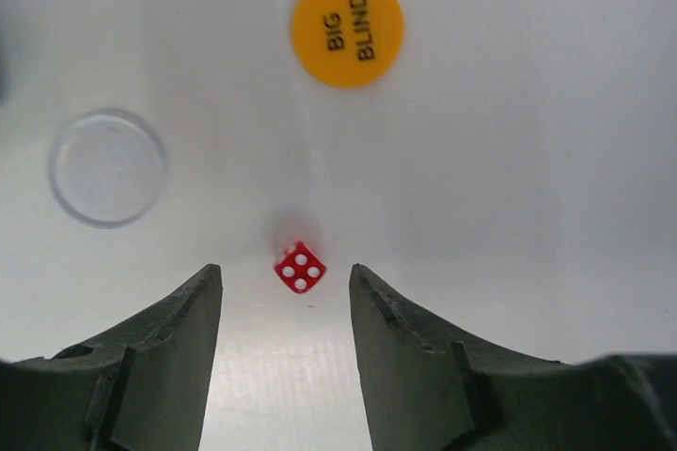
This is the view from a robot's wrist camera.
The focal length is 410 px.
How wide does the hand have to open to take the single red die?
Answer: roughly 1.9 centimeters
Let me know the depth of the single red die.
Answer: roughly 17.3 centimeters
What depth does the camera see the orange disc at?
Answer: roughly 17.5 centimeters
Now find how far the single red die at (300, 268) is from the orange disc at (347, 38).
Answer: roughly 10.2 centimeters
